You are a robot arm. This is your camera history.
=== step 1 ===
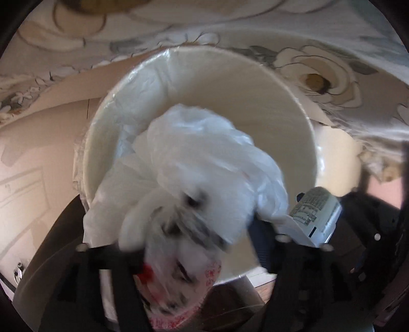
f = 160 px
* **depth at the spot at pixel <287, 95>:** 130mm
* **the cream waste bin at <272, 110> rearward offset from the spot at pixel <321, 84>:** 76mm
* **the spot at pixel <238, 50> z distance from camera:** 100mm
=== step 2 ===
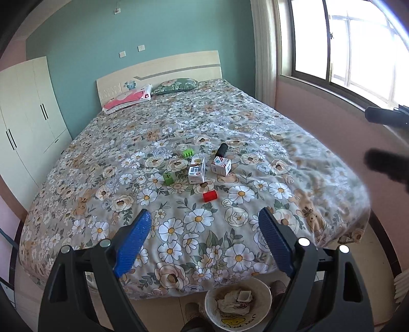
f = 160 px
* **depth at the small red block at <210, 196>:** 470mm
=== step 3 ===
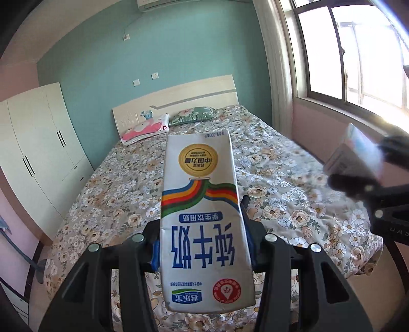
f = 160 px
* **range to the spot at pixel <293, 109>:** 1689mm
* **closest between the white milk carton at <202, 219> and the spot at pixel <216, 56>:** The white milk carton at <202, 219>
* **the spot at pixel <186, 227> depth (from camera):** 82mm
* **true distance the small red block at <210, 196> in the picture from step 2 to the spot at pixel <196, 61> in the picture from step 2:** 2030mm
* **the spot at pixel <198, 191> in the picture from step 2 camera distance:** 509mm
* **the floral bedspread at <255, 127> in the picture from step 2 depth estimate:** 799mm
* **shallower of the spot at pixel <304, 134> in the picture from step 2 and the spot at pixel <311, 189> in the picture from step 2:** The spot at pixel <311, 189> in the picture from step 2
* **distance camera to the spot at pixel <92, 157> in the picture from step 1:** 101mm
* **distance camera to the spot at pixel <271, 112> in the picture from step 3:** 2217mm
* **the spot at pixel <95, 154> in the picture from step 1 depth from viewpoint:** 104mm
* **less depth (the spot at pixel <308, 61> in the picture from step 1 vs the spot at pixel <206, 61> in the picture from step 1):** The spot at pixel <308, 61> in the picture from step 1
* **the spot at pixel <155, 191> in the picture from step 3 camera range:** 859mm
